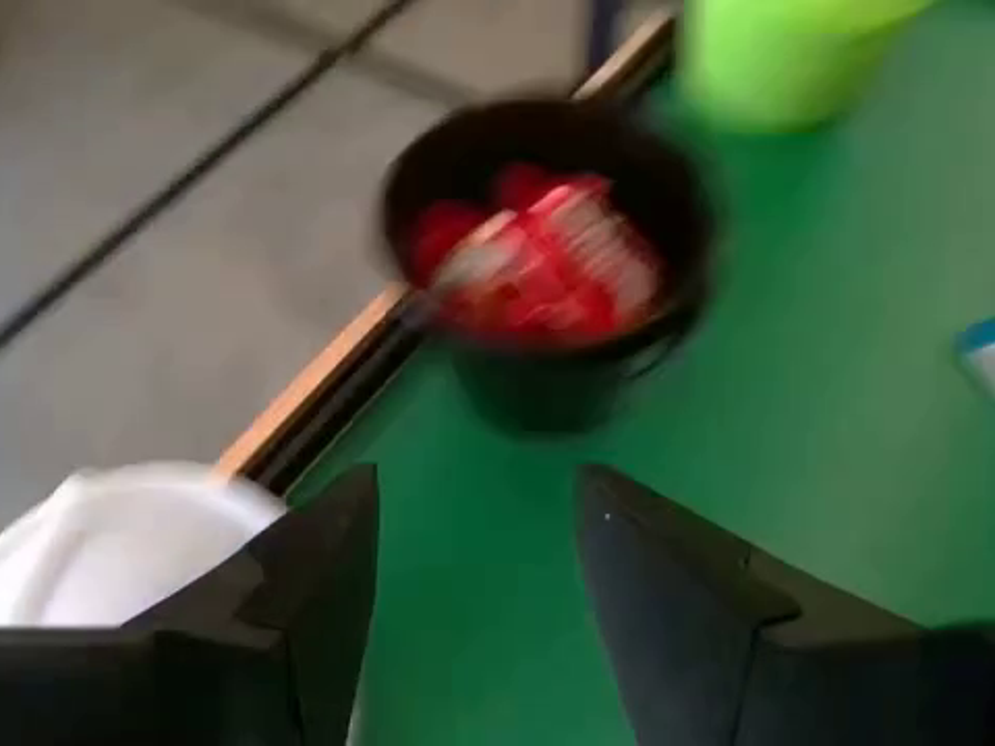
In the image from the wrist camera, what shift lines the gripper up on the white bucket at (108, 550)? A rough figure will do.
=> Adjust 13 centimetres to the left and 10 centimetres down.
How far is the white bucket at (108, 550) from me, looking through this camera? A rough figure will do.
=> 26 centimetres, roughly.
